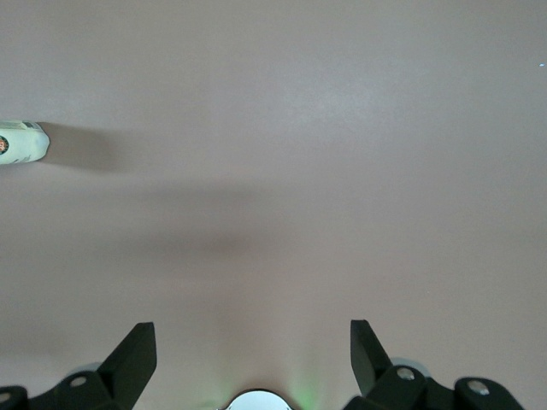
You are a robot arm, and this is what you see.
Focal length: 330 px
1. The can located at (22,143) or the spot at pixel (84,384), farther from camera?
can located at (22,143)
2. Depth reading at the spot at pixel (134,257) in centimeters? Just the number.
65.5
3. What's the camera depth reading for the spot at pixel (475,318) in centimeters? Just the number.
68.1
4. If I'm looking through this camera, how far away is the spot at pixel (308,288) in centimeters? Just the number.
66.9
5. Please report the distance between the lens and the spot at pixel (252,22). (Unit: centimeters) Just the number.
56.4
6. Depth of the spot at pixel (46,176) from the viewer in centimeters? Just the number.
62.1
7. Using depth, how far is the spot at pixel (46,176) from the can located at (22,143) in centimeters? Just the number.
9.4
